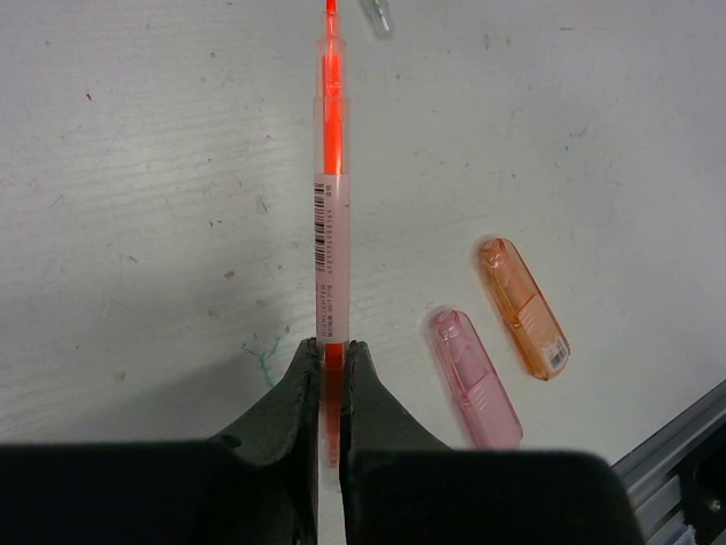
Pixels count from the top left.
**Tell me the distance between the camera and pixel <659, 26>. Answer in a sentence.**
The camera sees pixel <659, 26> at a depth of 291 mm.

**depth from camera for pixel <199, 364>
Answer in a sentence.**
The camera sees pixel <199, 364> at a depth of 165 mm.

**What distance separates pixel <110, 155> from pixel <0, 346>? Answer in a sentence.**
A straight line from pixel <110, 155> to pixel <0, 346> would be 69 mm long.

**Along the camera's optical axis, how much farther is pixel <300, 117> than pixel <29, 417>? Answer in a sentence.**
The depth offset of pixel <300, 117> relative to pixel <29, 417> is 37 mm.

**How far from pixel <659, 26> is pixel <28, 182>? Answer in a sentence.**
Going straight from pixel <28, 182> to pixel <659, 26> covers 363 mm.

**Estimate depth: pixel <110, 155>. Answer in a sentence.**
Pixel <110, 155> lies at roughly 149 mm from the camera.

